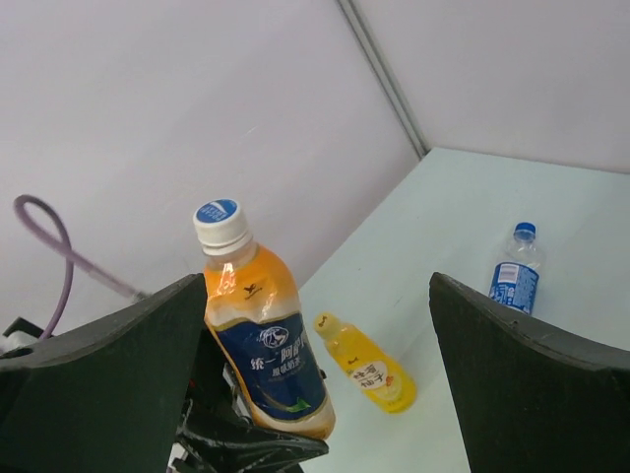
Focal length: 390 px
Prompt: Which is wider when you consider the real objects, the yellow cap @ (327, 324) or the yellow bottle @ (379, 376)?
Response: yellow bottle

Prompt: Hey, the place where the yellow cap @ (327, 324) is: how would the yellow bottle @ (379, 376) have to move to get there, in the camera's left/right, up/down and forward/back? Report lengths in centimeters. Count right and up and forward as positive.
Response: -7.1, 8.1, -4.6

